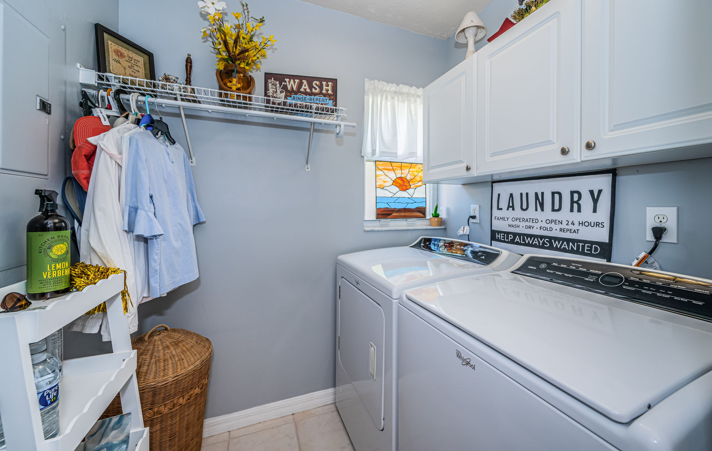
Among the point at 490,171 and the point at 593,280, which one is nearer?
the point at 593,280

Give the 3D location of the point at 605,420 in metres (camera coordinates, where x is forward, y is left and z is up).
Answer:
(0.46, -0.43, -0.34)

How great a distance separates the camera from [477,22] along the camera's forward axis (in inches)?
60.4

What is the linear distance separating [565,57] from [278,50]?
62.4 inches

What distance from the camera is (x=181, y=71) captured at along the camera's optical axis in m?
1.59

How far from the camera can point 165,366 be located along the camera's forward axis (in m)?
1.26

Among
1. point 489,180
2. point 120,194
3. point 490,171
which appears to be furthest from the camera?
point 489,180

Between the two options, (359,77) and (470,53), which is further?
(359,77)

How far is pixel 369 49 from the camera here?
1979mm

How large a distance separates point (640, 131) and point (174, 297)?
2248 millimetres

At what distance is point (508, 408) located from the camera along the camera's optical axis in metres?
0.62

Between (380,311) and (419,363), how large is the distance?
12.1 inches

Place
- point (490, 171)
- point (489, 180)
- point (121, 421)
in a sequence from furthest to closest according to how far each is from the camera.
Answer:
point (489, 180), point (490, 171), point (121, 421)

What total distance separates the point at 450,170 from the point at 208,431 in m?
2.22

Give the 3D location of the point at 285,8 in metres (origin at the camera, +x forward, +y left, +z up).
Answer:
(1.77, 0.46, 1.44)

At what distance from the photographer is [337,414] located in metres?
1.88

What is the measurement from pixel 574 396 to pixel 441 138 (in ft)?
4.80

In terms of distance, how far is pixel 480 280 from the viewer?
1.16 m

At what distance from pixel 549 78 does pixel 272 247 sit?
170 cm

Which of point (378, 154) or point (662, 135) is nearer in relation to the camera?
point (662, 135)

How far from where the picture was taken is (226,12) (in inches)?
64.4

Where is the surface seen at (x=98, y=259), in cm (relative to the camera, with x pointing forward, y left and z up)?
(108, 104, -14)

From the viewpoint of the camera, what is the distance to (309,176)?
186 cm
